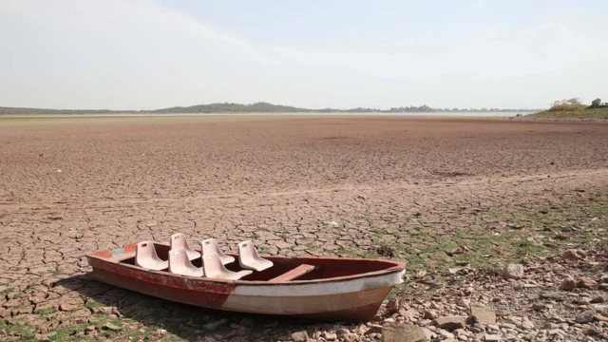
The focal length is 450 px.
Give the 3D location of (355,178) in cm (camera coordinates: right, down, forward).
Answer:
(143, 20, 1236)

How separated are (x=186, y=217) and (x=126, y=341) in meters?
4.29

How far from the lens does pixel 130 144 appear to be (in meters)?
21.8

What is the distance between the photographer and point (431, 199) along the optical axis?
9.51 m

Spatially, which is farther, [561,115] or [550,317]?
[561,115]

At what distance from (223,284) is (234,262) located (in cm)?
106

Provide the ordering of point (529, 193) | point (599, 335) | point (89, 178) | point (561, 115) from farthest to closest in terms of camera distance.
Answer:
point (561, 115)
point (89, 178)
point (529, 193)
point (599, 335)

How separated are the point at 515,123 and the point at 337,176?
37866 mm

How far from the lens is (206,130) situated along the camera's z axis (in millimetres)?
34344

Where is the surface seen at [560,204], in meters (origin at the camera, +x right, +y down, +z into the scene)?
(5.01, 0.66, 8.75)

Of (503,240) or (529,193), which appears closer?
(503,240)

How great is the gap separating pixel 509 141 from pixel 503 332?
21.0 m

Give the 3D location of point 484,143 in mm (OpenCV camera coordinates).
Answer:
(8665, -1296, 21484)

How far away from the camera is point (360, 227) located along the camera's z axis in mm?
7531

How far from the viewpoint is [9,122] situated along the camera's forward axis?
53.1 metres

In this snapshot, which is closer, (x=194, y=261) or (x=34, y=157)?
(x=194, y=261)

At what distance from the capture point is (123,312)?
4727mm

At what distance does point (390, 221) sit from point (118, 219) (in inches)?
193

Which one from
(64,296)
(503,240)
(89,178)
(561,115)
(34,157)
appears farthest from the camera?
(561,115)

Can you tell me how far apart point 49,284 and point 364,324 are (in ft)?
12.2

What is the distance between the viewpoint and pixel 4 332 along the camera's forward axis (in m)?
4.23

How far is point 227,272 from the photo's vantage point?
16.5 ft

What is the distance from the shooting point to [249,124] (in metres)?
45.4
